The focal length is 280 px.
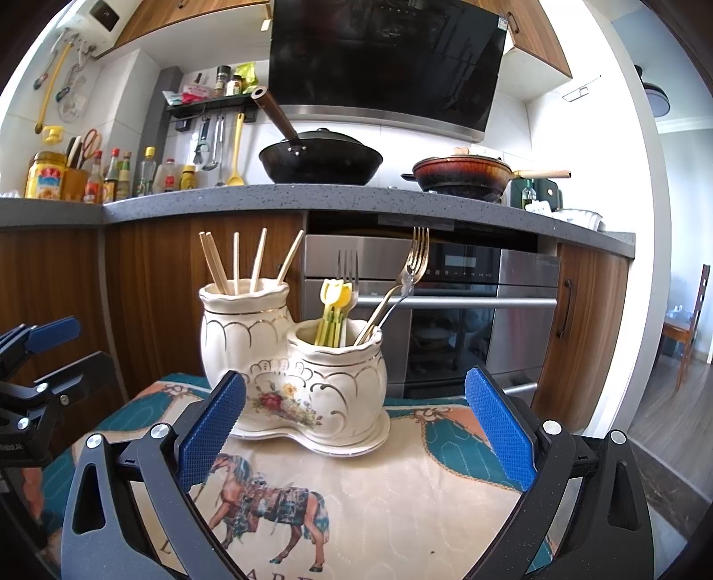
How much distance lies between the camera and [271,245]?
17.99 inches

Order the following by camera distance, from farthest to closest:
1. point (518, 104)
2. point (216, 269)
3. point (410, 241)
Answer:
point (518, 104)
point (410, 241)
point (216, 269)

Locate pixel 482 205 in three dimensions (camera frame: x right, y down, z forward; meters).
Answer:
(0.236, -0.168, 0.460)

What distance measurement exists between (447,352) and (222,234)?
49.3 centimetres

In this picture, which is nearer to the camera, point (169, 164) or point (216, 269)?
point (216, 269)

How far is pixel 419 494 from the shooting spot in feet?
0.58

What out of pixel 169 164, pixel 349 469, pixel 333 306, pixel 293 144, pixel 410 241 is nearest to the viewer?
pixel 349 469

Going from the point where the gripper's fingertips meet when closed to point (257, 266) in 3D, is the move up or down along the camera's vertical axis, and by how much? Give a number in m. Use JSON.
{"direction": "up", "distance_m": 0.066}

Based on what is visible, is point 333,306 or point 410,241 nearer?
point 333,306

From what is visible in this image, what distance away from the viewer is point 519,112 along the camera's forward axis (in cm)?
100.0

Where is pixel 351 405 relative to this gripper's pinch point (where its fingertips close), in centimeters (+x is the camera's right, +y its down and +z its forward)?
(-0.5, 4.9, 7.1)

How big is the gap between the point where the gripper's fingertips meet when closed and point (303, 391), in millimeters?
91

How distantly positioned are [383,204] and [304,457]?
0.38 metres

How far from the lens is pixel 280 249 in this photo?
1.512ft

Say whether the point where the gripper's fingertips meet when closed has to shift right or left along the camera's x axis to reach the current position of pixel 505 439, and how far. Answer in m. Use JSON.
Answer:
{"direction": "right", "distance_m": 0.047}

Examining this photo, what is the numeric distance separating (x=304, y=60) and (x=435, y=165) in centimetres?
63.6

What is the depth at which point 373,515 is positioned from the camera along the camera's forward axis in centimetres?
15.7

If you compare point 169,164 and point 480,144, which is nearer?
point 169,164

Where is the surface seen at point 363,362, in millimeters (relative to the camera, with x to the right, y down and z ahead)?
(5, 52, 207)

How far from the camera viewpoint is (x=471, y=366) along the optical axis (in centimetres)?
55.3

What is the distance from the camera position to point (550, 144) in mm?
900

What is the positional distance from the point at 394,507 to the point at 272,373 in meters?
0.15

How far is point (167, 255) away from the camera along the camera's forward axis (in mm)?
433

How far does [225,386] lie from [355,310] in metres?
0.40

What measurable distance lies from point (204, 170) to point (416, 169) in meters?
0.78

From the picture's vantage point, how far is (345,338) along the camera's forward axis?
0.26 m

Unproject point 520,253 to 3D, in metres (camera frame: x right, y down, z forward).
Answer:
(0.356, -0.089, 0.518)
